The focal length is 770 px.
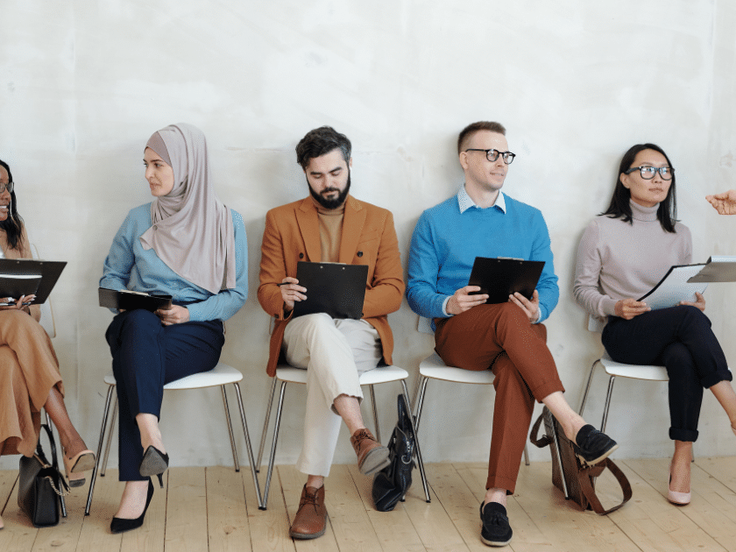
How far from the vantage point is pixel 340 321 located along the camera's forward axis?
9.20 feet

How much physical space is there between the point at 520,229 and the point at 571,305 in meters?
0.46

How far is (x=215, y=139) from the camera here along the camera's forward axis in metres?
3.02

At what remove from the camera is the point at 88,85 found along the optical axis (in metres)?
2.95

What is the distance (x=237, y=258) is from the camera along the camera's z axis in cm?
290

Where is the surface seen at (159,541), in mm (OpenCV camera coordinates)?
(-635, 811, 2394)

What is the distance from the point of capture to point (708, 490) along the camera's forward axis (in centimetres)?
291

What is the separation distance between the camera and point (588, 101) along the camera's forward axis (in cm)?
320

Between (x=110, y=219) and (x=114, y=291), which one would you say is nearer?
(x=114, y=291)

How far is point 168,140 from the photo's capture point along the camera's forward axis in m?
2.76

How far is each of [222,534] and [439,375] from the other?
2.93 ft

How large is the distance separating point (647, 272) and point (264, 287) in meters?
1.52

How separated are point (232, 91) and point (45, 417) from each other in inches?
54.1

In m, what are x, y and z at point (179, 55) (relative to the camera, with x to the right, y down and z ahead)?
(-0.72, -0.84, 2.97)

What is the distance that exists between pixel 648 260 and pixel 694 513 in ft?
3.24

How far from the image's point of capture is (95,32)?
2931 millimetres

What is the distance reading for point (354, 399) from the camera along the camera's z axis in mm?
2508

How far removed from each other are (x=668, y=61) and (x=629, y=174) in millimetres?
537

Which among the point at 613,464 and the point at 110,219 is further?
the point at 110,219

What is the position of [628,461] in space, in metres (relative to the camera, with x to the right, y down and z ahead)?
(1.12, 0.80, 3.28)
